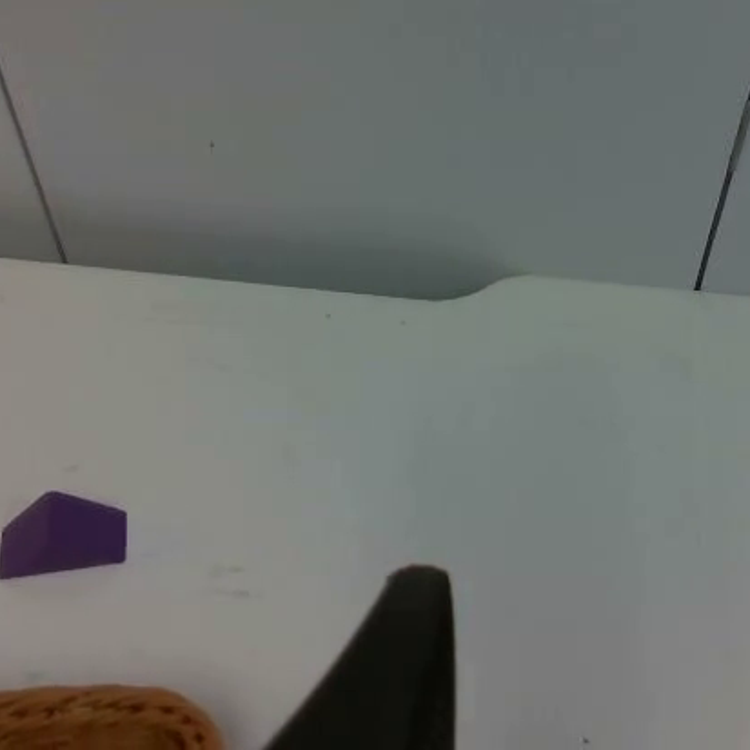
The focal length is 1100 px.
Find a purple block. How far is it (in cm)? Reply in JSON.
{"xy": [62, 532], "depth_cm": 53.6}
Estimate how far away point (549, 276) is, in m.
0.695
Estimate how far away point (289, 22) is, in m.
0.567
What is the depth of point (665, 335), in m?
0.670
